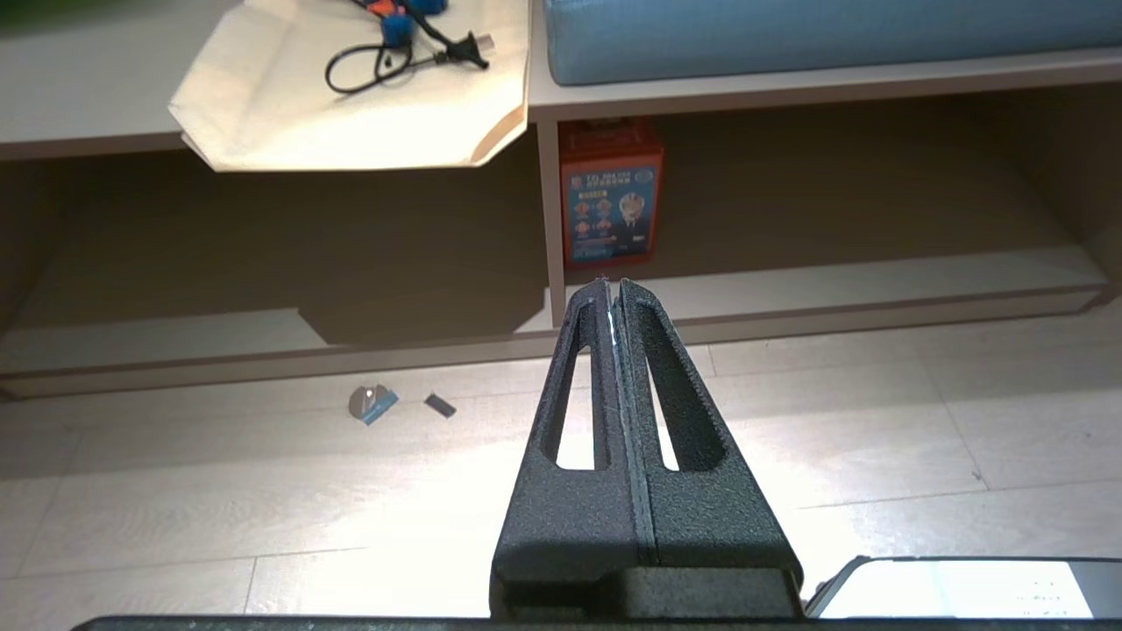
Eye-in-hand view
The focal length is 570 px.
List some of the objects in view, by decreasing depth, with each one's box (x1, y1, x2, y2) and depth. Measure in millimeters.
1. wooden shelf unit: [0, 0, 1122, 396]; 907 mm
2. red box: [558, 119, 664, 267]; 715 mm
3. black power cable: [324, 0, 489, 96]; 537 mm

